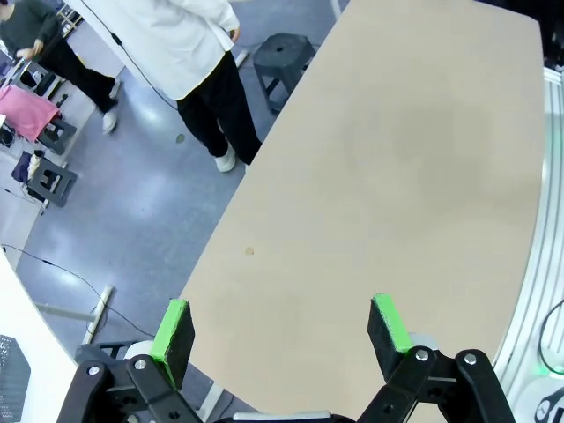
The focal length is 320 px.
Of the bare beige table seen at 397,176 and the point at 46,316, which has the smaller depth?
The bare beige table seen at 397,176

Let me know the depth of the point at 411,260. I need it in m.
0.517 m

Of the two, the point at 251,79 and the point at 411,224, which one is farther back?
The point at 251,79

How far from the camera would you say the point at 241,59 is (m)?
2.228 m

Pick the nearer of the point at 453,256 and the point at 374,198.
The point at 453,256

The bare beige table seen at 397,176 to the point at 374,198, how far (m)?
0.063 m

For the log: distance between the point at 411,224 and the point at 453,256 (m)?
0.096 m

